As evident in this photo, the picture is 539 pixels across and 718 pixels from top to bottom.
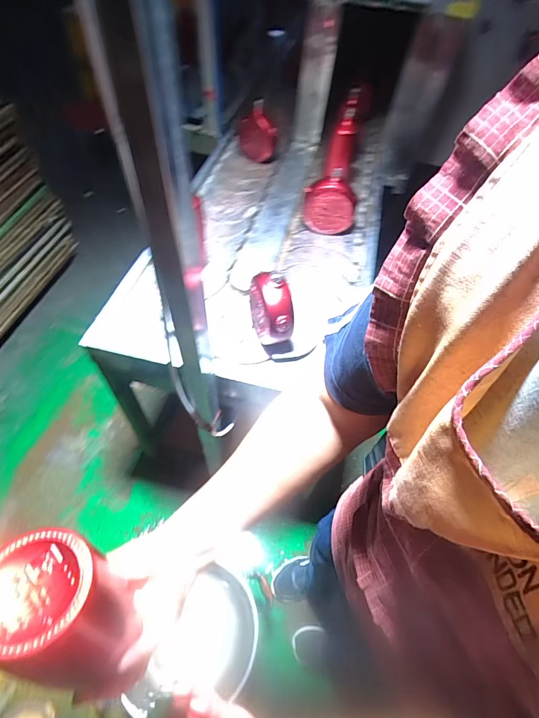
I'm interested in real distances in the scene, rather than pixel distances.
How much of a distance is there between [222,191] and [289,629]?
1.24 m

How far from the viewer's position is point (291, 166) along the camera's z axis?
1183mm

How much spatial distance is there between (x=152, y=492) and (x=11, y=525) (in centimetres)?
41.6

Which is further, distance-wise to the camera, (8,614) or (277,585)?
(277,585)

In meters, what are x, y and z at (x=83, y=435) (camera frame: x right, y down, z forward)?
(-0.653, 0.268, 1.316)

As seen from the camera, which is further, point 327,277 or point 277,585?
point 277,585

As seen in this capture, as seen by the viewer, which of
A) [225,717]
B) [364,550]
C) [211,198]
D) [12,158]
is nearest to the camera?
[225,717]

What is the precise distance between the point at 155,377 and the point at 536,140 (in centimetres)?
71.6

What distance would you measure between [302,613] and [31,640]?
3.439 ft

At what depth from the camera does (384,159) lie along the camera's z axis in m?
1.25

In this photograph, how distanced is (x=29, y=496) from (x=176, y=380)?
0.89 m

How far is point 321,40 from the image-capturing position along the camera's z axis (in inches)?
41.06

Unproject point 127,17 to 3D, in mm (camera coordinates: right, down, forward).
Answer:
(-95, -230, 252)

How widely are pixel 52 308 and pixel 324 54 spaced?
1.33 m

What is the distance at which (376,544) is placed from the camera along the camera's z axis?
17.46 inches

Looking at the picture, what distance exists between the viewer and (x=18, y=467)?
1.21 meters

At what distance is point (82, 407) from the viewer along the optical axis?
1352mm

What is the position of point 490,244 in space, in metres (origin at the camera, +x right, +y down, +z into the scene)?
(0.107, -0.055, 0.181)

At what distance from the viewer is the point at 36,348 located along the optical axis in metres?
1.50

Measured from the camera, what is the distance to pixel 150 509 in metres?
1.18

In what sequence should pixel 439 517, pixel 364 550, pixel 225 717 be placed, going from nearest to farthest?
pixel 439 517 < pixel 225 717 < pixel 364 550

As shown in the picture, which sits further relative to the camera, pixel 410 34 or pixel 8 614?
pixel 410 34

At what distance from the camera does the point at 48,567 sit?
24.0cm
